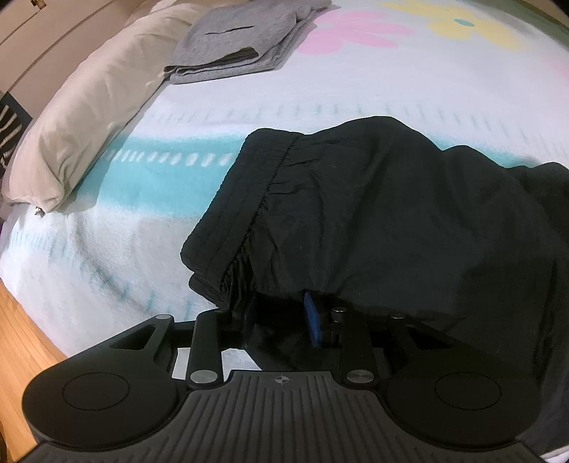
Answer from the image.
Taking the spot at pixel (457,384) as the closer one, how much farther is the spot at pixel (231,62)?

0.245 m

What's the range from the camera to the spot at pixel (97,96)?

0.245 m

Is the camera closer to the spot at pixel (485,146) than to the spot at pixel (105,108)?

Yes

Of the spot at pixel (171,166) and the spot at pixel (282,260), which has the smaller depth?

The spot at pixel (282,260)

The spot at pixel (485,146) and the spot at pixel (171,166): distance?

0.314 m

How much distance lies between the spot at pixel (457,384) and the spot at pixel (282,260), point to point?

0.113 m

